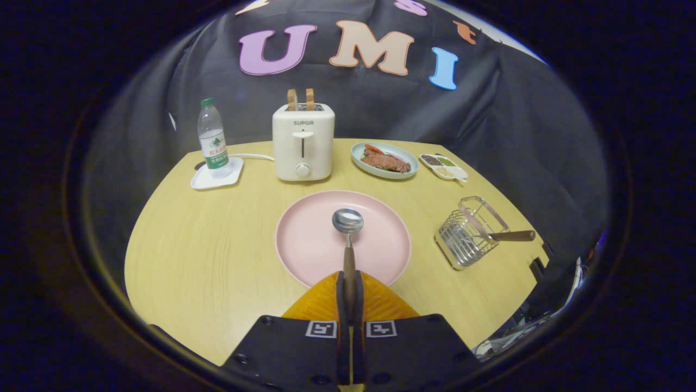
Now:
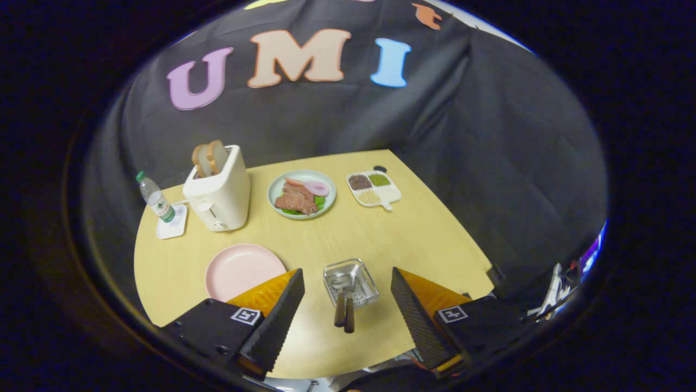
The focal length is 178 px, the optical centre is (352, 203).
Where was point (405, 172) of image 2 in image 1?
[462, 162]
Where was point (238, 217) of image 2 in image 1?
[326, 166]
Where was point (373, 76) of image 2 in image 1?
[431, 77]
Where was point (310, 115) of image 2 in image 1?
[380, 101]
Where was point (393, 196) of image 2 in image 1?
[462, 175]
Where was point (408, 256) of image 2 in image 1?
[488, 221]
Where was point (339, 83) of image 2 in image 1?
[403, 78]
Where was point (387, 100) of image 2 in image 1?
[441, 100]
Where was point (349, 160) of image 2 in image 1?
[412, 146]
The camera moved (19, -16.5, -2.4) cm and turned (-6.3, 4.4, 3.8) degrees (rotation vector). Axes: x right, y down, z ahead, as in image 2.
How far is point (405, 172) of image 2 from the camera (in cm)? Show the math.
In image 1: (462, 162)
Lens distortion: too large to triangulate
Depth ≈ 70.3 cm
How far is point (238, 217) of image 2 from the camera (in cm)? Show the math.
In image 1: (326, 166)
Lens distortion: too large to triangulate
Depth ≈ 36.9 cm
